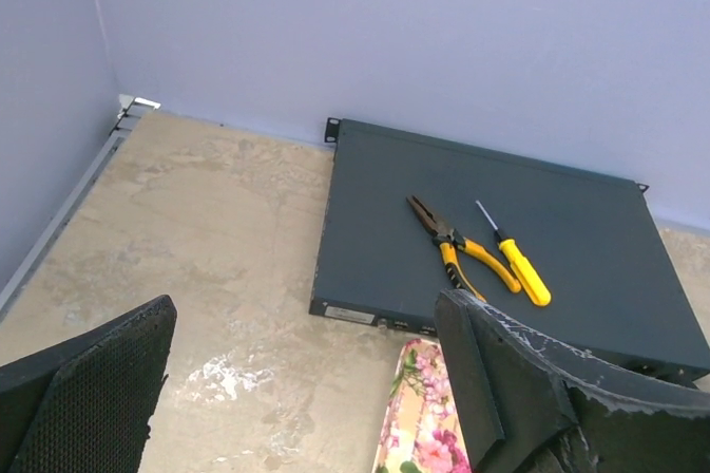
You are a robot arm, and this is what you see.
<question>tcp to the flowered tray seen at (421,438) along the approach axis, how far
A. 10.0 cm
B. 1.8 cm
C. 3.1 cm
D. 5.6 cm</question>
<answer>D. 5.6 cm</answer>
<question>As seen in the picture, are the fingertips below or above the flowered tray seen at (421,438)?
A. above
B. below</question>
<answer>A. above</answer>
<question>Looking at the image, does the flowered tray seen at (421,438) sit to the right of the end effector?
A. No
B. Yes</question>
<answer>B. Yes</answer>
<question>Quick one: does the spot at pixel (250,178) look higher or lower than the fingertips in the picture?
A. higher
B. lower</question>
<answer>A. higher</answer>
